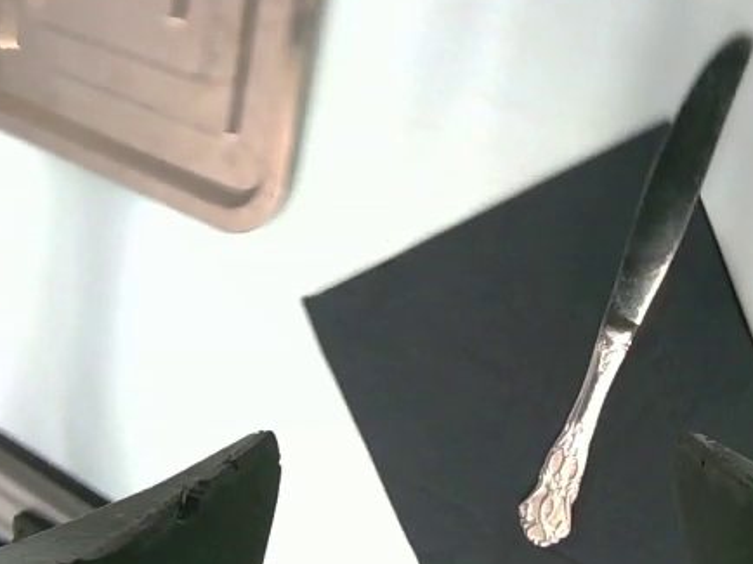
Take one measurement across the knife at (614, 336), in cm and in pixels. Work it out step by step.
Actual size ≈ 23.0 cm
Opposite edges: (534, 544), (732, 37)
Size in the image = √((732 − 534)² + (544 − 37)²) = 544 px
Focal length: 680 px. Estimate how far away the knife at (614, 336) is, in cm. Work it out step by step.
Distance from the camera = focal length × actual size ÷ size in the image = 680 × 23.0 ÷ 544 = 28.8 cm
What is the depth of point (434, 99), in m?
0.293
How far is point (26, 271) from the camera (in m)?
0.442
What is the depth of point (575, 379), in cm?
29.9
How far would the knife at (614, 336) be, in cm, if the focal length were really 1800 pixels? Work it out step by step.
Distance from the camera = focal length × actual size ÷ size in the image = 1800 × 23.0 ÷ 544 = 76.1 cm
